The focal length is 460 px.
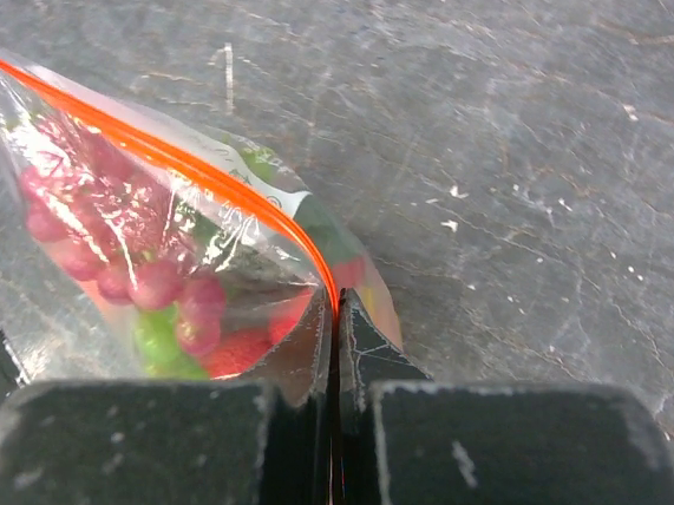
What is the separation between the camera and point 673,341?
0.922ft

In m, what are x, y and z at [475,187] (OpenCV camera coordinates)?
(0.099, -0.047, 0.327)

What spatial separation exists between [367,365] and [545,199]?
27.2 centimetres

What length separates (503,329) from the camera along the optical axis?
0.309 metres

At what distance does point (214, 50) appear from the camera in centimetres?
40.6

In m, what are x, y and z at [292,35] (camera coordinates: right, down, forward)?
(-0.038, -0.184, 0.387)

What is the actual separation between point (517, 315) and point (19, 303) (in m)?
0.427

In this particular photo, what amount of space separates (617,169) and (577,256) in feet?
0.214

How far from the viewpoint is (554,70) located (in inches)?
12.76

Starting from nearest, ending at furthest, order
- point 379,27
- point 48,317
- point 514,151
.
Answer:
1. point 514,151
2. point 379,27
3. point 48,317

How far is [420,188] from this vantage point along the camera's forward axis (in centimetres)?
33.8

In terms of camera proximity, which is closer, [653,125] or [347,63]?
[653,125]

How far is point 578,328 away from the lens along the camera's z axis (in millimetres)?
296

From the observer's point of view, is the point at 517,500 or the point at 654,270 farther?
the point at 654,270

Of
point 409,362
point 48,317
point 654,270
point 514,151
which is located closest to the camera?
point 409,362

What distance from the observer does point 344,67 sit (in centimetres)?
36.9

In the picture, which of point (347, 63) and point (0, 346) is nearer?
point (347, 63)

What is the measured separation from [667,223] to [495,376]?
149mm

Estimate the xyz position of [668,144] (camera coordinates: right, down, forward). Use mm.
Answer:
(219, -71, 297)

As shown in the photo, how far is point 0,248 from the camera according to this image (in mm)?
438

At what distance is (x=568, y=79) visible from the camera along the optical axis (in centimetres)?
32.0

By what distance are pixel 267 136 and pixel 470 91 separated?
16.3cm

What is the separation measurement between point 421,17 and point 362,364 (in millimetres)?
346
